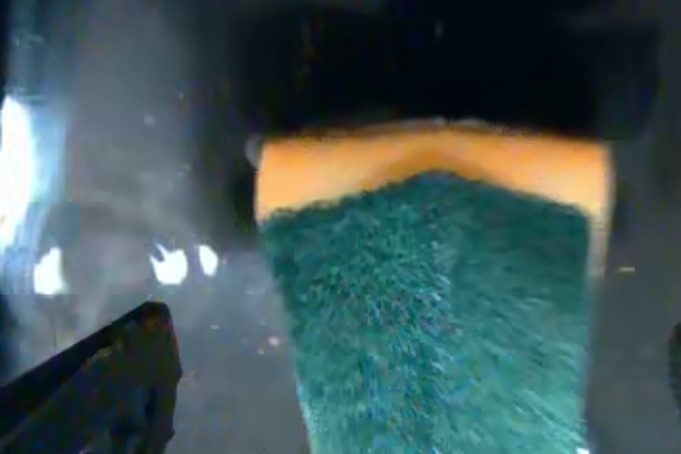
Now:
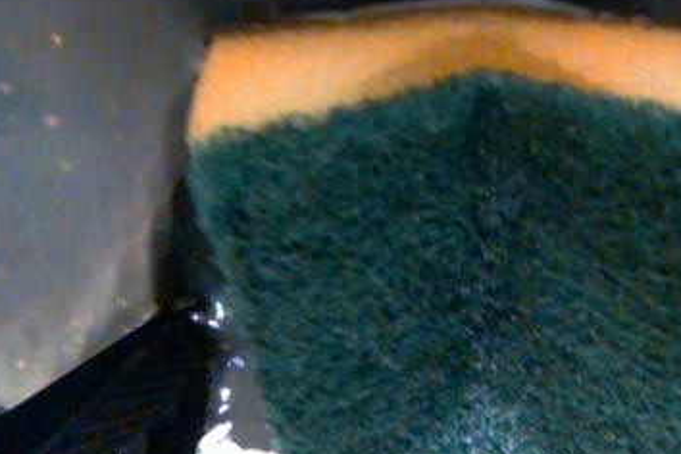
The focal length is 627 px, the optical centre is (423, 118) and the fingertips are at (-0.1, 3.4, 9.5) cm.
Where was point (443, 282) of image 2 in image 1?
[413, 304]
